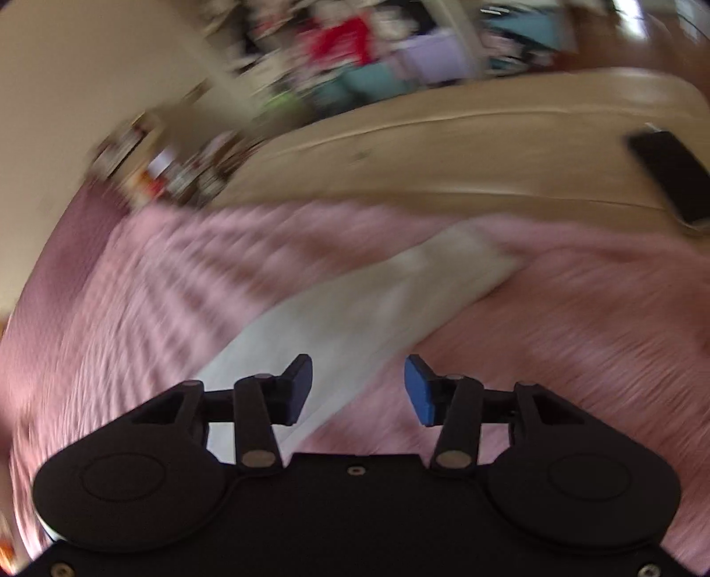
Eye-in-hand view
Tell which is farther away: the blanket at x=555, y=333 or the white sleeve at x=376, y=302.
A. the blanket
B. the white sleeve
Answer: B.
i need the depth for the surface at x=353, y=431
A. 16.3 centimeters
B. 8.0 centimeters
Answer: A.
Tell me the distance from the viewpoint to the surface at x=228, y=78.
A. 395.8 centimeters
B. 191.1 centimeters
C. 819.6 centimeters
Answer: B.
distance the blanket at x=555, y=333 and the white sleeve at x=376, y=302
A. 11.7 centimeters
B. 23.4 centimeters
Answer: A.
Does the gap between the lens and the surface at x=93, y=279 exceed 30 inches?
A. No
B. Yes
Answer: B.
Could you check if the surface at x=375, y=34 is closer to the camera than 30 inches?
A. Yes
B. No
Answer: B.
